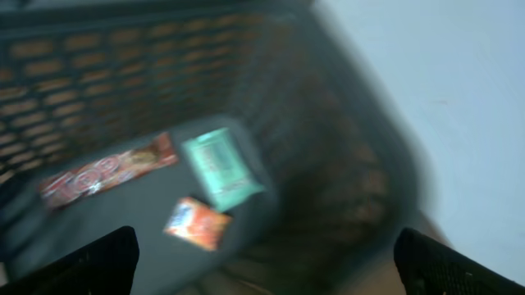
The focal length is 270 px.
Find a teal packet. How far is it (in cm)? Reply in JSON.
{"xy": [225, 177], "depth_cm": 41.9}
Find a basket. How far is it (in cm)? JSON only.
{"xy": [123, 70], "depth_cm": 29.1}
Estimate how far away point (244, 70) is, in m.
0.39
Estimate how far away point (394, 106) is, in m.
0.56
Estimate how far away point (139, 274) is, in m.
0.35
